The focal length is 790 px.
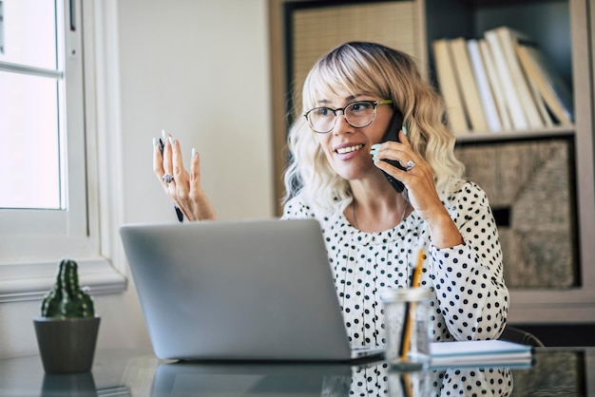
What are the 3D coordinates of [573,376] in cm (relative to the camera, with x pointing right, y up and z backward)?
(37, -24, -107)

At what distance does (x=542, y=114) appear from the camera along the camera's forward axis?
2.39 m

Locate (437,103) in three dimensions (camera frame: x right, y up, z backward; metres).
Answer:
(0.34, 0.23, -1.91)

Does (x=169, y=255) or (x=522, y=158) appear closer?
(x=169, y=255)

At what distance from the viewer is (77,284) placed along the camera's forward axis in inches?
48.6

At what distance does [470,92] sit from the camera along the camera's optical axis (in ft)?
8.00

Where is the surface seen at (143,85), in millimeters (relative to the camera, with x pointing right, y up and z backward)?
(-386, 281, -1975)

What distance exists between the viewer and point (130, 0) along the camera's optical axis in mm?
1954

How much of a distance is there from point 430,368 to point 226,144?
1.27m

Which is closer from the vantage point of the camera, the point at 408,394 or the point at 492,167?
the point at 408,394

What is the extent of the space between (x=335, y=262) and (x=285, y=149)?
2.47ft

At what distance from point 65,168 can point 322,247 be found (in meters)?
0.91

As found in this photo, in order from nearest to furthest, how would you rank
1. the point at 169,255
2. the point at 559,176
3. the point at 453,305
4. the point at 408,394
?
the point at 408,394 → the point at 169,255 → the point at 453,305 → the point at 559,176

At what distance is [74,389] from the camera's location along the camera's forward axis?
1101mm

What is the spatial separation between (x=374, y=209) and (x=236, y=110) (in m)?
0.62

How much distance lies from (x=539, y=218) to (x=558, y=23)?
0.72 meters

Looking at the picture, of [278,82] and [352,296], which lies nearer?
[352,296]

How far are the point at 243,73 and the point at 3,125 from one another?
33.4 inches

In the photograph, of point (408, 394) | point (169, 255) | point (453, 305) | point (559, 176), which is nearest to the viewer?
point (408, 394)

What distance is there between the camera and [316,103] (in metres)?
1.86

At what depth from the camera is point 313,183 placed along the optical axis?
2.00 metres

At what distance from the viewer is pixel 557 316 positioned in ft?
7.61

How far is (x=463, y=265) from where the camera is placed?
5.03 feet
